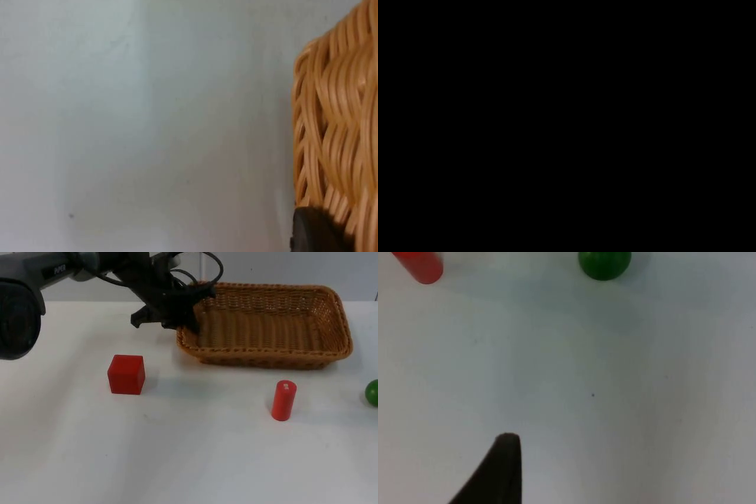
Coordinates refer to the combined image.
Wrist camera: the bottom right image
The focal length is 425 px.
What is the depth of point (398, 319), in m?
0.383
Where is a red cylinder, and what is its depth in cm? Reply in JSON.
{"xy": [415, 253], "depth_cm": 33.3}
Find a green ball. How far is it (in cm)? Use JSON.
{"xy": [604, 253], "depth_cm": 35.0}
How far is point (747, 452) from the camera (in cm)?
34.7
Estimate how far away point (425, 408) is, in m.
0.365
